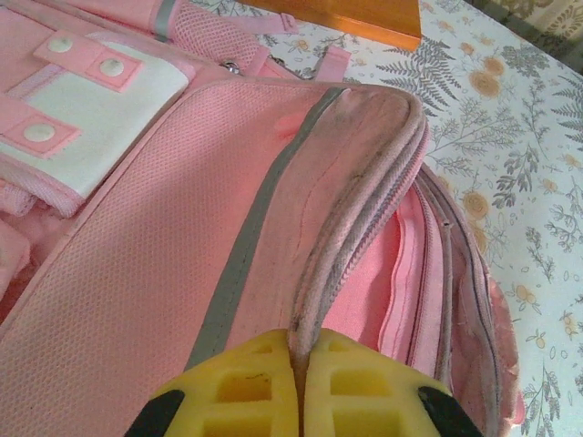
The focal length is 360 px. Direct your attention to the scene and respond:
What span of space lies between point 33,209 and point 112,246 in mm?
57

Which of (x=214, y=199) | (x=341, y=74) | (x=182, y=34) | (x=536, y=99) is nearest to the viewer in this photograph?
(x=214, y=199)

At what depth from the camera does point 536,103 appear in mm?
429

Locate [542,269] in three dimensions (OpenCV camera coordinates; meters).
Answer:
(0.231, 0.047, 0.327)

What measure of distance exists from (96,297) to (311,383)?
0.473 feet

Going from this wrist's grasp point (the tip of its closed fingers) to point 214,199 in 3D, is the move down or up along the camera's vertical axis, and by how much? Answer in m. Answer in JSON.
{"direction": "up", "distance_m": 0.045}

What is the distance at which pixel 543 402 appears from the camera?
275 millimetres

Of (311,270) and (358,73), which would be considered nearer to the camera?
(311,270)

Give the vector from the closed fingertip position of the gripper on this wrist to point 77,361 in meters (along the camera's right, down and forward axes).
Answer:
(-0.099, 0.030, 0.064)

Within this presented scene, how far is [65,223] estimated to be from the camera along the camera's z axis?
19.1 cm

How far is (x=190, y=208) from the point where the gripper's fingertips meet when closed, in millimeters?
127

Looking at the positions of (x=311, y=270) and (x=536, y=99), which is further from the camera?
(x=536, y=99)

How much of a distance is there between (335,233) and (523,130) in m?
0.41

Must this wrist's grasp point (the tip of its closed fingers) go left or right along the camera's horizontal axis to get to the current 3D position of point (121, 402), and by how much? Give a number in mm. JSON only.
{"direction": "left", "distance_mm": 79}

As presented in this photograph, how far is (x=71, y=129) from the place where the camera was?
187 mm

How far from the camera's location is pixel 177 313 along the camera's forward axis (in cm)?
17.7

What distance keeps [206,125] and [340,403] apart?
18.7 cm

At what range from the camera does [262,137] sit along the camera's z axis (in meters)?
0.21

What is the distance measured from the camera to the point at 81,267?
17.2cm

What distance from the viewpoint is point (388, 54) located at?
402mm

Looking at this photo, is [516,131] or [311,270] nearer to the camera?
[311,270]

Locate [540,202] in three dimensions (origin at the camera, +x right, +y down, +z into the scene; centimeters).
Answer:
(25.4, -1.7, 36.2)

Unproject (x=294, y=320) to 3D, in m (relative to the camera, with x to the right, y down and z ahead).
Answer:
(0.000, 0.023, 0.082)

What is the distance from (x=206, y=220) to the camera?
0.20 meters

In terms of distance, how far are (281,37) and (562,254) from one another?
1.168ft

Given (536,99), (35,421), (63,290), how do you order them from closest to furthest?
1. (35,421)
2. (63,290)
3. (536,99)
